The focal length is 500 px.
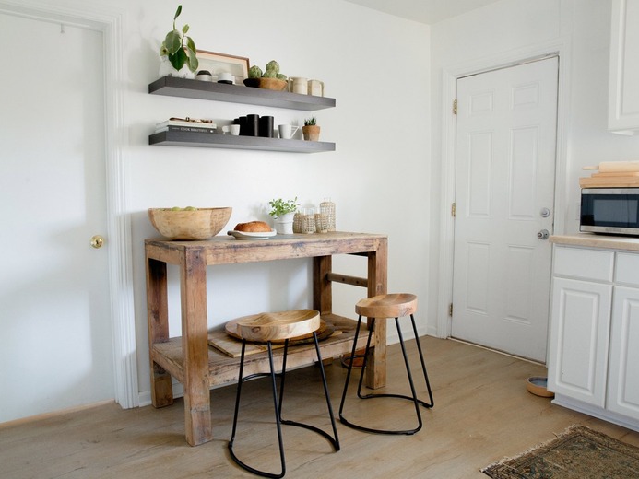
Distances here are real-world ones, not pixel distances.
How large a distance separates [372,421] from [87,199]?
1.90 metres

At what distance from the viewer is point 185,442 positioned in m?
2.33

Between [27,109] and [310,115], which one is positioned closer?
[27,109]

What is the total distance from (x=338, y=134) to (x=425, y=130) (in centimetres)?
91

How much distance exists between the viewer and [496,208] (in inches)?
143

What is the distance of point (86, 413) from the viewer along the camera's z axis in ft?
8.68

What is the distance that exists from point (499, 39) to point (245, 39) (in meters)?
1.81

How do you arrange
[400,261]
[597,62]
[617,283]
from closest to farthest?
1. [617,283]
2. [597,62]
3. [400,261]

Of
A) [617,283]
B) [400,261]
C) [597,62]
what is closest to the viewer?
[617,283]

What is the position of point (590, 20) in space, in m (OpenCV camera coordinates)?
(1.64, -1.32, 3.00)

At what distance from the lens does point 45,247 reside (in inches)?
101

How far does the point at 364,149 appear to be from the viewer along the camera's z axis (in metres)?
3.65

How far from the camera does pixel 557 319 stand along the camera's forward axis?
2638mm

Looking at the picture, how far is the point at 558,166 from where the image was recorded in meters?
3.20

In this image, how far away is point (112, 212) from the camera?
104 inches

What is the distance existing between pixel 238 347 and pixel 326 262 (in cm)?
100

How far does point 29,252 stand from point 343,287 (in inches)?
77.2

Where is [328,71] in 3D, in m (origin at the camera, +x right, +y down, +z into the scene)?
(0.06, -1.16, 3.43)

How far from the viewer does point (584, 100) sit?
10.0ft

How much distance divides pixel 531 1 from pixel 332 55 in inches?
54.0

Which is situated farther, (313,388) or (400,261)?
(400,261)

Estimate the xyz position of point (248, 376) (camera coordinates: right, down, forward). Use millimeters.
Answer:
(-358, 690, 2512)

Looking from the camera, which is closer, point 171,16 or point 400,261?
point 171,16
